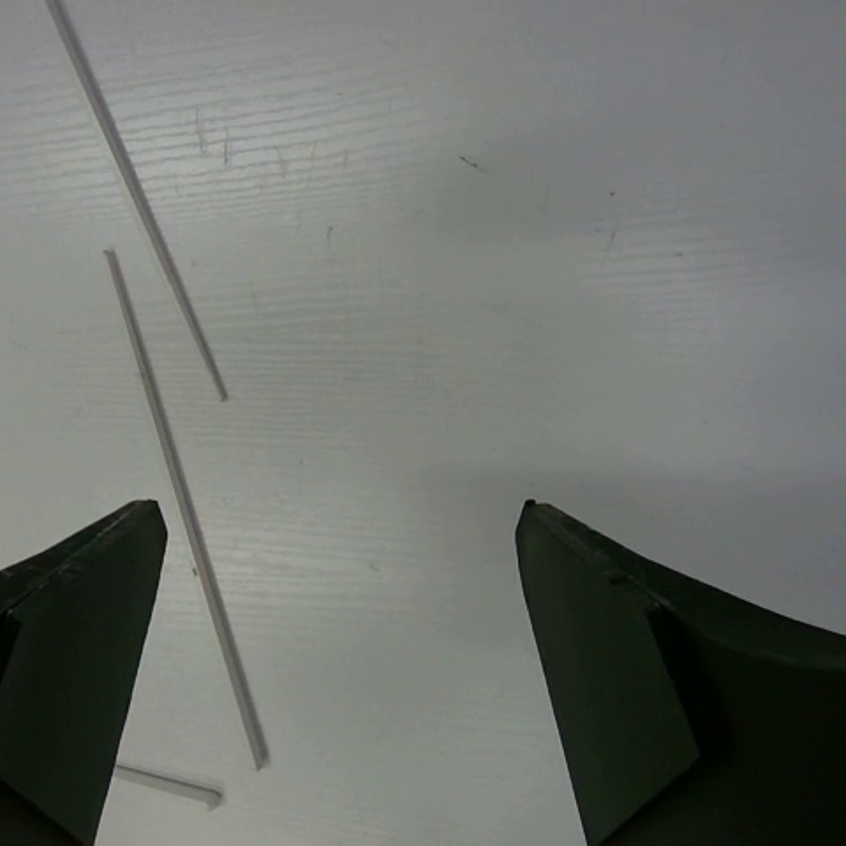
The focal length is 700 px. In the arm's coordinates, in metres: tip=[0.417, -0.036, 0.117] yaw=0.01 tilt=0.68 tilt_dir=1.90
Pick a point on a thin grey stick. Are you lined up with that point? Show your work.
Thin grey stick: pixel (163, 247)
Where the gripper would land if lowered vertically: (418, 413)
Error right in the picture ≈ -0.099 m
Error up in the picture ≈ 0.061 m
Picture right, in the arm's axes = (cos(yaw), sin(yaw)) = (cos(0.01), sin(0.01)) = (1.000, 0.010)
Picture up, in the arm's axes = (-sin(yaw), cos(yaw)) = (-0.010, 1.000)
Move = error right * picture right + error up * picture up = -0.099 * (1.000, 0.010) + 0.061 * (-0.010, 1.000) = (-0.100, 0.060) m
Goal = tip + move = (0.417, -0.036) + (-0.100, 0.060) = (0.317, 0.024) m
Length of the move = sqrt((-0.100)^2 + 0.060^2) = 0.117 m
Lined up (within 0.02 m)? 0.117 >= 0.02, so no
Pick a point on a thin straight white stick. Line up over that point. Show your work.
Thin straight white stick: pixel (207, 573)
Where the gripper would land if lowered vertically: (418, 413)
Error right in the picture ≈ -0.090 m
Error up in the picture ≈ -0.074 m
Picture right, in the arm's axes = (cos(yaw), sin(yaw)) = (cos(0.01), sin(0.01)) = (1.000, 0.010)
Picture up, in the arm's axes = (-sin(yaw), cos(yaw)) = (-0.010, 1.000)
Move = error right * picture right + error up * picture up = -0.090 * (1.000, 0.010) + (-0.074) * (-0.010, 1.000) = (-0.089, -0.075) m
Goal = tip + move = (0.417, -0.036) + (-0.089, -0.075) = (0.328, -0.111) m
Length of the move = sqrt((-0.089)^2 + (-0.075)^2) = 0.116 m
Lined up before moving (within 0.02 m)? 0.116 >= 0.02, so no
